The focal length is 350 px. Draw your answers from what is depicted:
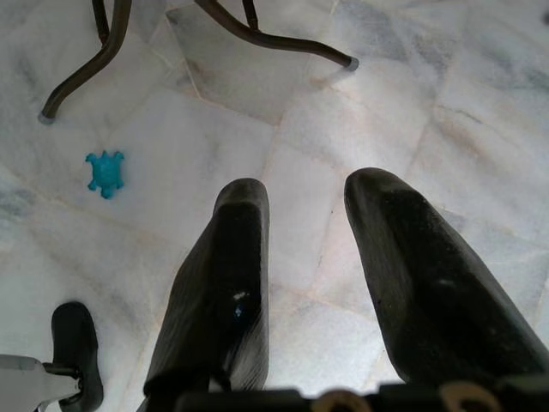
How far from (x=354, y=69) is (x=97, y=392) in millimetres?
781

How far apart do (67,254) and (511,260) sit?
0.859 m

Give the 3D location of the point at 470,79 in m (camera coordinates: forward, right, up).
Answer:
(0.730, 0.423, 0.267)

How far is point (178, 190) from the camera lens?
2.190 feet

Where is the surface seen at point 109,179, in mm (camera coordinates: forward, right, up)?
(654, -311, 46)

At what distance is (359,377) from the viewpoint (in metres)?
0.628

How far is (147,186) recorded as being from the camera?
0.667 metres

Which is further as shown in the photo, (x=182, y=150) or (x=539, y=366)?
(x=182, y=150)

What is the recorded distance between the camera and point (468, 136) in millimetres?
708

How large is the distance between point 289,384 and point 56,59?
79.3 cm

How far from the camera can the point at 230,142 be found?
0.687m

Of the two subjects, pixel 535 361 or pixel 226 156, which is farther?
pixel 226 156

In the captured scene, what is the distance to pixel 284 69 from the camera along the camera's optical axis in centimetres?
71.5

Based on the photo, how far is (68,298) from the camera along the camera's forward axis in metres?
0.635

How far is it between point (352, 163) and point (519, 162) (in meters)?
0.350

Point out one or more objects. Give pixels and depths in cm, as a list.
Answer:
- small blue turtle toy (105, 172): 65.4 cm
- marble floor (480, 112): 71.8 cm

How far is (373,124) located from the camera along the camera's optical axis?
70.3cm

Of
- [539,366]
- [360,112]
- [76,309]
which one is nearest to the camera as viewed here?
[539,366]
